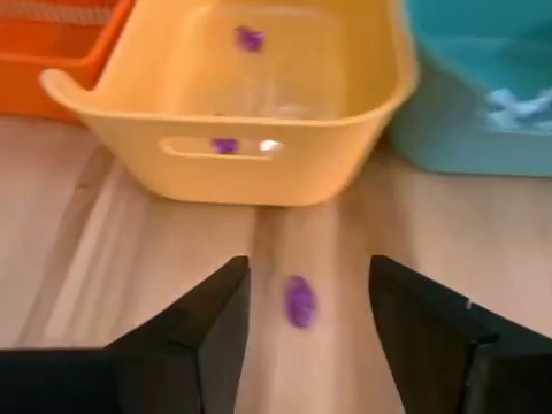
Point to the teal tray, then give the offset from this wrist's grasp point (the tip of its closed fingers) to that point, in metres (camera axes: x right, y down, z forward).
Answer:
(527, 104), offset (0.147, -0.084, 0.124)

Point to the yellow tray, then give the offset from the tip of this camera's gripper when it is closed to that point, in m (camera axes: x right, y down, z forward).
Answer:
[248,109], offset (-0.029, -0.080, 0.127)

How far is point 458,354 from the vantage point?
0.06 metres

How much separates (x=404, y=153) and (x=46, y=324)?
202mm

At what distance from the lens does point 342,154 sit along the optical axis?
155 mm

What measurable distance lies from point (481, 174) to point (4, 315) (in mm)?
257

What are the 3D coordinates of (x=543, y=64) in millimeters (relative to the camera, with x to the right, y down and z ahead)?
(186, -99, 255)

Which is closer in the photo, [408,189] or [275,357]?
[275,357]

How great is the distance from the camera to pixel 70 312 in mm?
175

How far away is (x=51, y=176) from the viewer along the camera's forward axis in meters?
0.21

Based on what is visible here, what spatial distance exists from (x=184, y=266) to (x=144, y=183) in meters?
0.05

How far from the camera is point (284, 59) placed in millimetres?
258

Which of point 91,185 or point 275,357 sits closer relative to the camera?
point 275,357

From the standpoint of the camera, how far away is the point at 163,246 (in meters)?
0.19

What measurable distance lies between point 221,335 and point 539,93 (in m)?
0.27

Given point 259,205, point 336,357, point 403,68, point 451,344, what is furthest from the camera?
point 259,205

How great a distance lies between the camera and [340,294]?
0.18 meters

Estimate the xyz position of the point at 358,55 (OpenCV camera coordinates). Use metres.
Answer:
(0.053, -0.097, 0.238)

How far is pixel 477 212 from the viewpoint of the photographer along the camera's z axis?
20.0 centimetres
